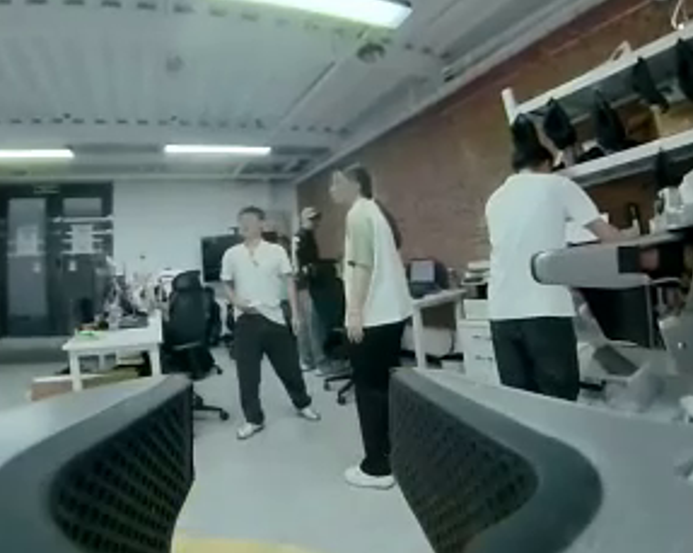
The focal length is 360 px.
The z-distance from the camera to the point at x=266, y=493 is 1.78 metres.
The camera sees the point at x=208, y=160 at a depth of 4.95 metres.
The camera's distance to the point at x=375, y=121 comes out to 4.28 metres.
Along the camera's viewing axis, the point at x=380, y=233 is 1.63 metres out.
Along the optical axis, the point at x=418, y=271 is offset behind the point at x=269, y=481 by 1.52 metres.
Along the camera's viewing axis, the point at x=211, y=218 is 5.27 metres out.
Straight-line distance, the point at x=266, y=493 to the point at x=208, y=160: 4.55 metres.
